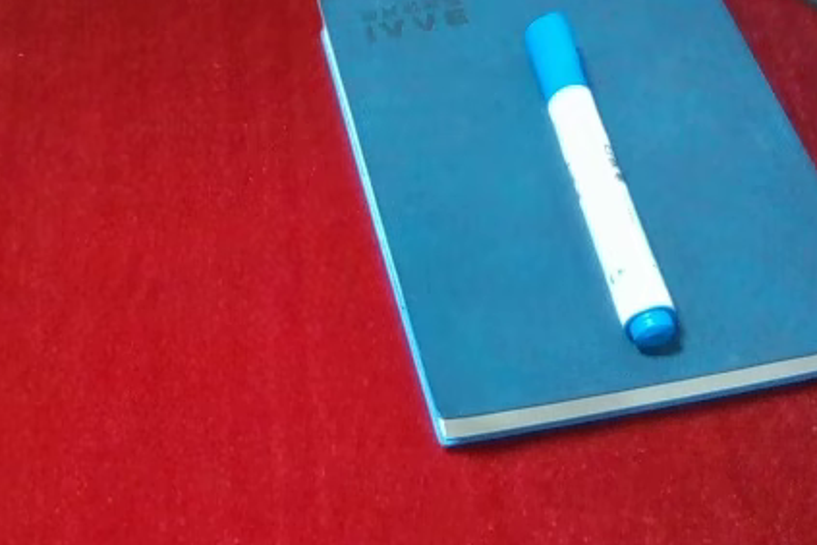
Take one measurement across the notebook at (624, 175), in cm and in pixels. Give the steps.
Physical size ≈ 15.3 cm
Edge pixels: (376, 224), (798, 142)
Size in pixels = √((798 - 376)² + (224 - 142)²) = 430 px
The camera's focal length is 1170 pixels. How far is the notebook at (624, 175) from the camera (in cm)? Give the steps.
Distance from the camera = focal length · physical size / size in pixels = 1170 · 15.3 / 430 = 41.6 cm
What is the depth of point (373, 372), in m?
0.403
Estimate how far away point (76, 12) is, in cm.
50.1
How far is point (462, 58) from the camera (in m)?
0.449
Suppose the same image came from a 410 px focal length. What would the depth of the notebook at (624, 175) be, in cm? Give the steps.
Distance from the camera = focal length · physical size / size in pixels = 410 · 15.3 / 430 = 14.6 cm
